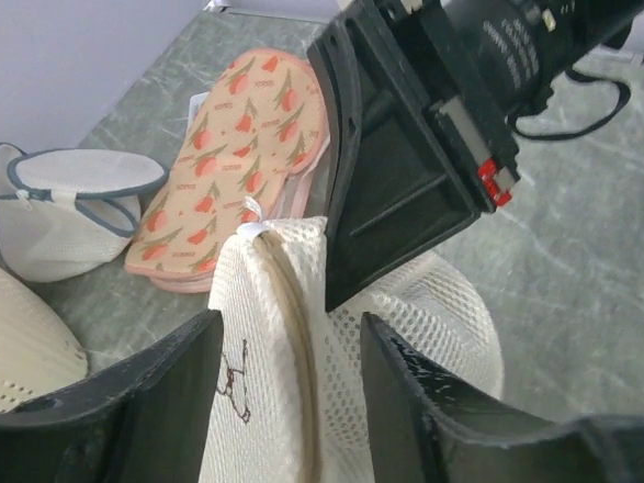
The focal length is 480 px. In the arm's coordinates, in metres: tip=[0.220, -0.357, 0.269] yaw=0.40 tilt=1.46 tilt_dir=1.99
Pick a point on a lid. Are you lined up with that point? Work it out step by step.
Lid: at (236, 379)
Spot straight below the gripper: (325, 379)
Gap right in the image ≈ -0.040 m
Gap up in the image ≈ 0.003 m
Image right, in the arm's axes = (cos(yaw), sin(yaw)) = (cos(0.40), sin(0.40)) = (0.921, 0.389)
Image up, in the arm's axes = (-sin(yaw), cos(yaw)) = (-0.389, 0.921)
Move = gap right * image right + gap up * image up = -0.040 * (0.921, 0.389) + 0.003 * (-0.389, 0.921) = (-0.038, -0.013) m
New position = tip + move = (0.220, -0.357) + (-0.038, -0.013) = (0.182, -0.370) m
Length of the move = sqrt((-0.038)^2 + (-0.013)^2) = 0.040 m
Lined up (within 0.02 m)? 0.040 >= 0.02, so no
